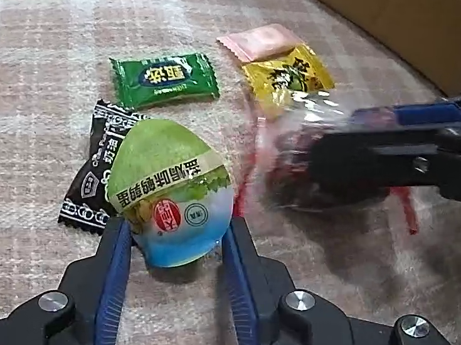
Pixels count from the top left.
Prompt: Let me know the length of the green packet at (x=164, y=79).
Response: Tip to tip, the green packet at (x=164, y=79) measures about 4.4 cm.

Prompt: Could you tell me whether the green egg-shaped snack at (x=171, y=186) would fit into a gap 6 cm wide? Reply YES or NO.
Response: YES

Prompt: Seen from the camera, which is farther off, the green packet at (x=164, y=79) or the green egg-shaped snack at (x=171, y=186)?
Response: Comparing the green packet at (x=164, y=79) with the green egg-shaped snack at (x=171, y=186), the object at greater depth is the green packet.

